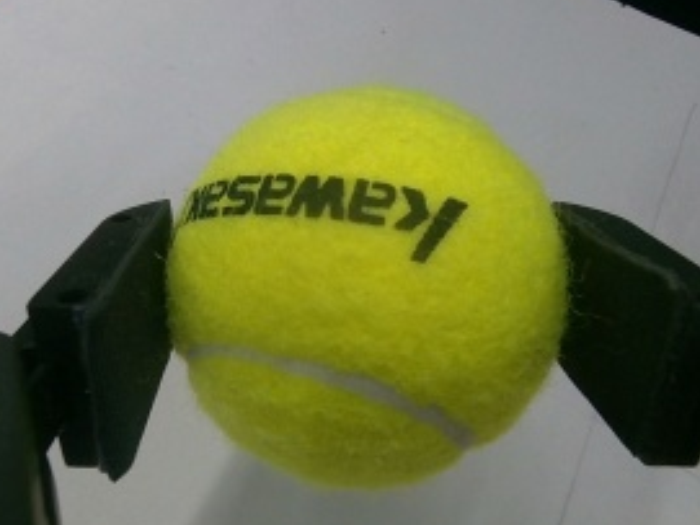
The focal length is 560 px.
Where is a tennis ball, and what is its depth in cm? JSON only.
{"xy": [365, 265], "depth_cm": 7.7}
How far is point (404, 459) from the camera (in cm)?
8.5
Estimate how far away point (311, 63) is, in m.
0.258
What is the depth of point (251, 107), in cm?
23.8
